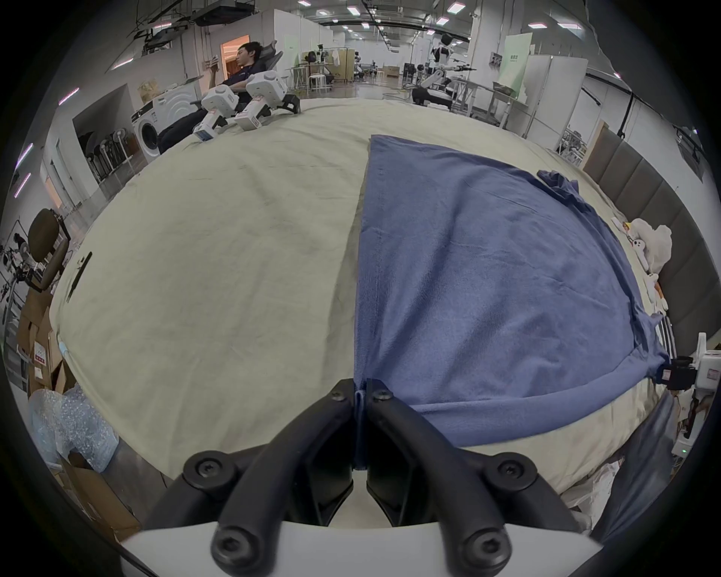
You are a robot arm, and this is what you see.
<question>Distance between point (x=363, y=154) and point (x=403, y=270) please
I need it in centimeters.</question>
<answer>24.9 cm</answer>
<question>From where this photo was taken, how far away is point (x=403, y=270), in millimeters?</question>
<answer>169 mm</answer>
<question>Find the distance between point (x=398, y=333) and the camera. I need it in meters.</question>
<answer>0.140 m</answer>
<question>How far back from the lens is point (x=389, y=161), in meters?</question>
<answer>0.282 m</answer>
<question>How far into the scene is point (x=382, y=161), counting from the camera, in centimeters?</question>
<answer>28.0 cm</answer>
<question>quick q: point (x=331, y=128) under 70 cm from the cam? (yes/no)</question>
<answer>yes</answer>
